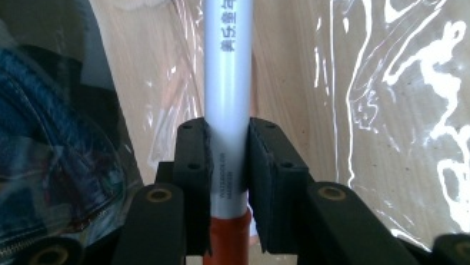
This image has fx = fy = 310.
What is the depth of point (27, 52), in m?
0.308
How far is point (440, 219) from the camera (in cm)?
20.2
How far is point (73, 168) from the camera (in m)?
0.277
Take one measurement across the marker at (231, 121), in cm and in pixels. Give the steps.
Real span ≈ 1.4 cm
Edge pixels: (207, 121), (247, 121)
Apparent span = 247 - 207 = 40 px
